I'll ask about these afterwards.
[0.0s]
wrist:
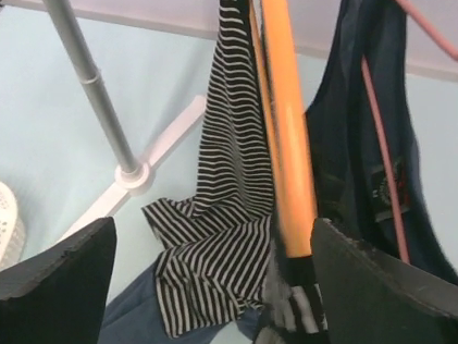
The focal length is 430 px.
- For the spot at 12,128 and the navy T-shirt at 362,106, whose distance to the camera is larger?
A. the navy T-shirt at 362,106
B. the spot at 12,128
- B
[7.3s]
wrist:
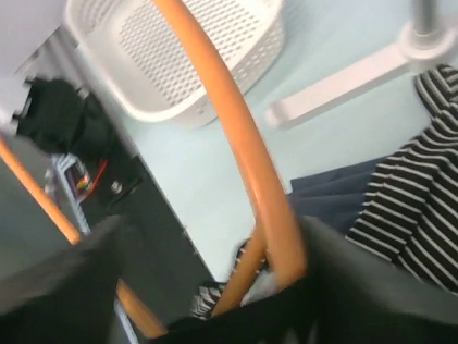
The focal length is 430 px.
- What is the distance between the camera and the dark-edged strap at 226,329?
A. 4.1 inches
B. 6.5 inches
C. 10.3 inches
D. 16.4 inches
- A
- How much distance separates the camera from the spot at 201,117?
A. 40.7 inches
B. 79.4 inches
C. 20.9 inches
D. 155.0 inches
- C
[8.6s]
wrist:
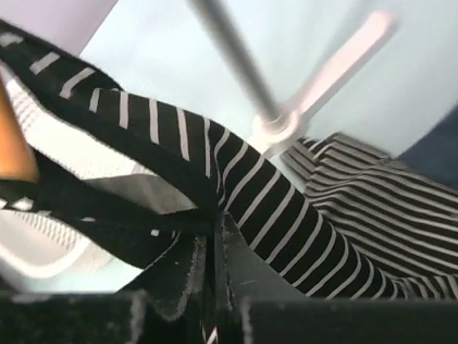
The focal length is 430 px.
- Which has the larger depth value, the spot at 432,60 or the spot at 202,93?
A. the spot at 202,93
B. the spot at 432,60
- A
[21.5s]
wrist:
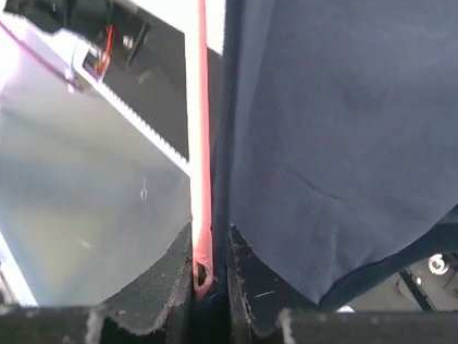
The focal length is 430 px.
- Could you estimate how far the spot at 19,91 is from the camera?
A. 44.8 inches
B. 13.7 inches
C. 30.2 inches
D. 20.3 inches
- C
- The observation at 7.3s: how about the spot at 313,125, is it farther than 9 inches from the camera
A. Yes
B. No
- A
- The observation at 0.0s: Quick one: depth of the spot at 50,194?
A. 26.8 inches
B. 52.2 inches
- A
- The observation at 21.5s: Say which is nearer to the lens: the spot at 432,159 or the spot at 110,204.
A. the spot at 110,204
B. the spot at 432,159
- B
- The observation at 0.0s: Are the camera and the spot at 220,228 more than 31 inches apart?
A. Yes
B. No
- B
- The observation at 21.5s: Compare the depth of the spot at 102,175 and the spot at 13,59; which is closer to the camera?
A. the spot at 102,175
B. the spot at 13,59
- A
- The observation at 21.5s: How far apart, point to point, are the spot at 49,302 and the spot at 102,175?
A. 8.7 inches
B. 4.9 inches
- A
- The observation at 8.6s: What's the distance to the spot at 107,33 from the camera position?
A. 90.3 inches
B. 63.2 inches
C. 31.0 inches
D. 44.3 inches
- C
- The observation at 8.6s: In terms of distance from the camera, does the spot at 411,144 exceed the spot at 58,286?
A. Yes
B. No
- B
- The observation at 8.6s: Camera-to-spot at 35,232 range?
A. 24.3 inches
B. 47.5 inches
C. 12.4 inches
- A
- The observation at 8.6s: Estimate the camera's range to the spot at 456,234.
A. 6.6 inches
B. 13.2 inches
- B
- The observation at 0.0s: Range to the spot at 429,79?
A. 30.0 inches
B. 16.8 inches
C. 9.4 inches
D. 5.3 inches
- A
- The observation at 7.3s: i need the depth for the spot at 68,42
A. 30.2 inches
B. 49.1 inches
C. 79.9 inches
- A
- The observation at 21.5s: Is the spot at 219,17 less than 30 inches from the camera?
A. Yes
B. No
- A
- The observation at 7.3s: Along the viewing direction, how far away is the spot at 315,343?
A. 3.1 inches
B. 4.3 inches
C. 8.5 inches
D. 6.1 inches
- B
